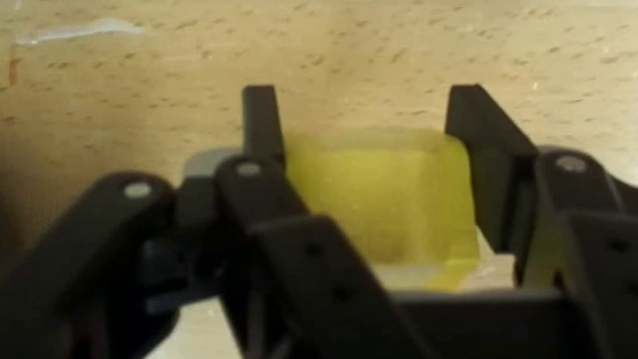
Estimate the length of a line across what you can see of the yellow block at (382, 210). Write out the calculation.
Real span ≈ 3.0 cm
Opposite edges: (378, 129), (385, 266)
Apparent span = √((385 - 378)² + (266 - 129)²) = 137 px
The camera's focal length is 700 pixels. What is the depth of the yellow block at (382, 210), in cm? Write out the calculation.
Depth = focal length × real span / apparent span = 700 × 3.0 / 137 = 15.3 cm
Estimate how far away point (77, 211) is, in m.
0.110
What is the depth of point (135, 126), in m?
0.226
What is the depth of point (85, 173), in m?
0.230
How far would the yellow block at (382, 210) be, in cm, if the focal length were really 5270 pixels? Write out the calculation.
Depth = focal length × real span / apparent span = 5270 × 3.0 / 137 = 115.4 cm
